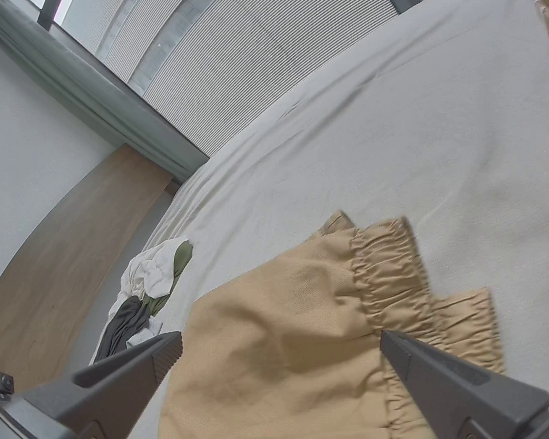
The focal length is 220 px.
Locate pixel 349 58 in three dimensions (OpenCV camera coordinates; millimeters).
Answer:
(226, -497, 556)

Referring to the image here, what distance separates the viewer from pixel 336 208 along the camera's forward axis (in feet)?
0.654

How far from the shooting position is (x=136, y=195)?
42.85 inches

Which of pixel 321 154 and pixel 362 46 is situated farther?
pixel 362 46

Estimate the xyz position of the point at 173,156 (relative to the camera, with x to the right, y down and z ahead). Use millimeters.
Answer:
(-606, -381, 1211)

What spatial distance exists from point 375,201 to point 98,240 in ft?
3.678

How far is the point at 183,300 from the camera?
1.079 feet

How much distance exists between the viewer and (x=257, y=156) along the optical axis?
48.6 cm

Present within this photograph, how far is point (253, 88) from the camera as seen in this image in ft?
3.406

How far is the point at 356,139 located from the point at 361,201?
10.6 centimetres

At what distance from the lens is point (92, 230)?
82.9 cm

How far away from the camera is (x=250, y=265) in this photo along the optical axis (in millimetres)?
249

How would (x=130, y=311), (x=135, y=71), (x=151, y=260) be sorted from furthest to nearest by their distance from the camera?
(x=135, y=71) > (x=151, y=260) > (x=130, y=311)

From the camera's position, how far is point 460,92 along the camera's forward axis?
0.526 feet

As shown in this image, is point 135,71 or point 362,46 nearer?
point 362,46

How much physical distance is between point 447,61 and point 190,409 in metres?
0.475

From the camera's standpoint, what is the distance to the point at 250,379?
0.398 ft

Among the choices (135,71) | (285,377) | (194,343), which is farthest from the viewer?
(135,71)

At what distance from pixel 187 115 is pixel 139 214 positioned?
625 millimetres

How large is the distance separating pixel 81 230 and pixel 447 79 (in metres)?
1.259

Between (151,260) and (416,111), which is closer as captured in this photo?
(416,111)

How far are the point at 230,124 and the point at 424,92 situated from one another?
1133mm

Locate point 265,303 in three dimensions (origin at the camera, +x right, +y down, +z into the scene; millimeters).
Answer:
(-5, 50, 126)
